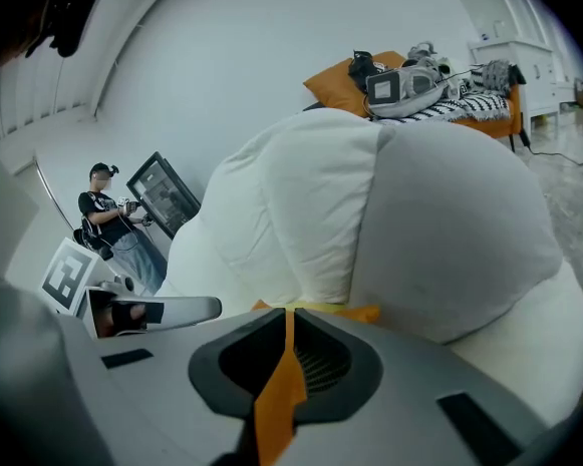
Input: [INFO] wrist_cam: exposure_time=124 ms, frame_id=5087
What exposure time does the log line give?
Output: The log line gives an exposure time of 124 ms.
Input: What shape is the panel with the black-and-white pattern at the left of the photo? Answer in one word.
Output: Square
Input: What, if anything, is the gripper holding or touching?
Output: The gripper doesn't clearly appear to be holding anything, though large soft white shapes are just in front of it.
Input: closer one? point (x=214, y=258) / the monitor seen at (x=166, y=196)
Output: Point (x=214, y=258)
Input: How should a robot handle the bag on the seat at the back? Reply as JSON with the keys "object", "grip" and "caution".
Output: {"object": "bag", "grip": "hold it firmly by a strap or handle", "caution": "lift slowly so nearby items and cables are not dragged along"}
